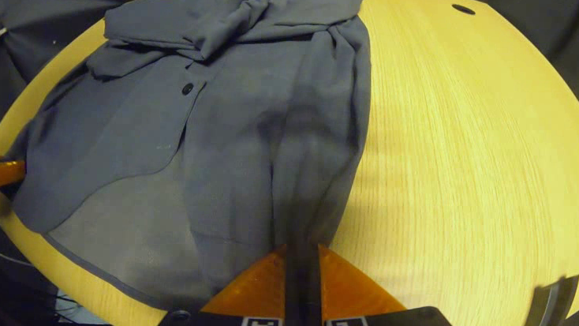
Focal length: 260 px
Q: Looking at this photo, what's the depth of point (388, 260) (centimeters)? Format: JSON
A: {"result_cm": 13.5}
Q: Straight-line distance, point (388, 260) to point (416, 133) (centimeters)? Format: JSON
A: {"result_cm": 11.5}
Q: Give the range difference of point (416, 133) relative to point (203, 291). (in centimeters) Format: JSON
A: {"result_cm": 5.4}
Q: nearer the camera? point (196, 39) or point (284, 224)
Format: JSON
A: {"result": "point (284, 224)"}
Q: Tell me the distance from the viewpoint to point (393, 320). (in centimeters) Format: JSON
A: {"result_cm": 6.6}
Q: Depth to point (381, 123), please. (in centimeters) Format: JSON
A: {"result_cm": 19.3}
